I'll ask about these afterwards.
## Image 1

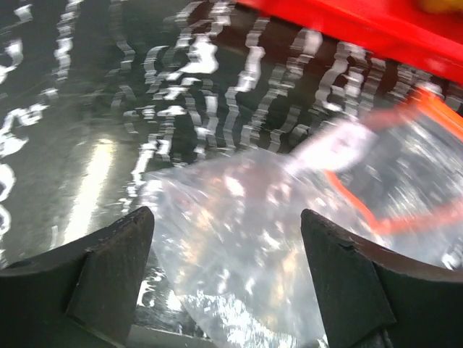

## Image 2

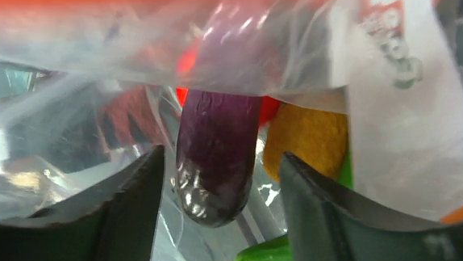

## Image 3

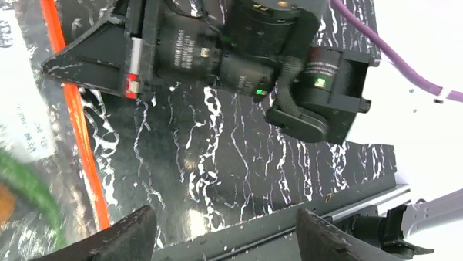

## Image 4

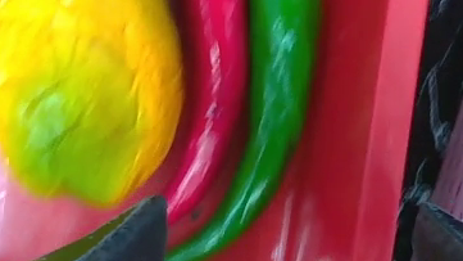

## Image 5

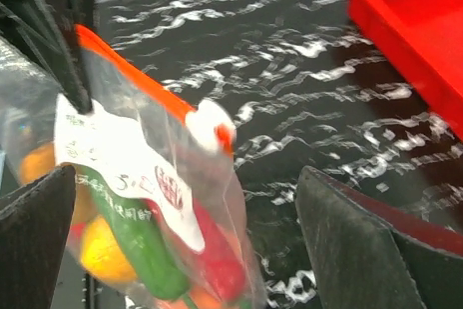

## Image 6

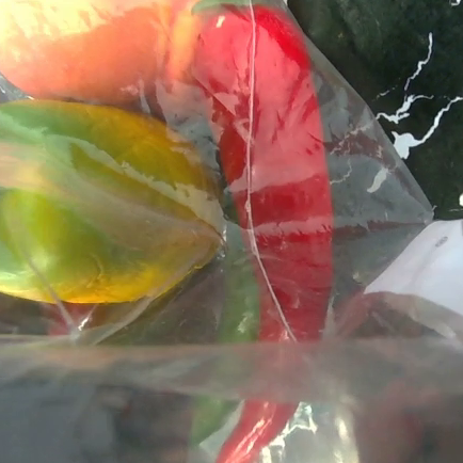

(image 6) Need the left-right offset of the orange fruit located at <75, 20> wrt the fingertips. 50 millimeters to the left
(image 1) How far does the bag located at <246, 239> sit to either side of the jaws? 17 millimeters to the right
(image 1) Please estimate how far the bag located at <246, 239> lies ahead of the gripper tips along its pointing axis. 72 millimeters
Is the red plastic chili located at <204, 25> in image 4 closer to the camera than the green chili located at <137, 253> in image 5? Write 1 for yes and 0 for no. 1
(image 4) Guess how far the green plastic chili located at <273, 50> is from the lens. 194 millimeters
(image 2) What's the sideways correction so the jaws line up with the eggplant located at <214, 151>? 3 millimeters to the left
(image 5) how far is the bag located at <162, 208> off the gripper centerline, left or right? 10 millimeters to the left
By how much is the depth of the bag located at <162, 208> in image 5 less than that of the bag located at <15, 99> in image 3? 80 millimeters
